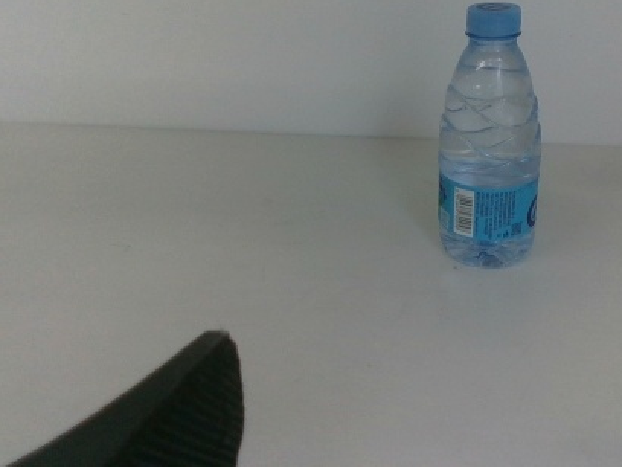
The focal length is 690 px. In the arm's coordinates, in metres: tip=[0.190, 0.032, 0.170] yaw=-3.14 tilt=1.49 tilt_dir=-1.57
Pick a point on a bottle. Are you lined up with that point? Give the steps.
Bottle: pixel (490, 156)
Going straight down, the gripper lands: below the image
Error right in the image ≈ 0.038 m
Error up in the image ≈ 0.292 m
Image right, in the arm's axes = (cos(yaw), sin(yaw)) = (cos(-3.14), sin(-3.14)) = (-1.000, -0.002)
Image up, in the arm's axes = (-sin(yaw), cos(yaw)) = (0.002, -1.000)
Move = error right · image right + error up · image up = 0.038 · (-1.000, -0.002) + 0.292 · (0.002, -1.000) = (-0.037, -0.292) m
Goal = tip + move = (0.190, 0.032) + (-0.037, -0.292) = (0.153, -0.260) m
Distance to move = √((-0.037)² + (-0.292)²) = 0.294 m
Lined up (within 0.02 m)? 0.294 ≥ 0.02, so no
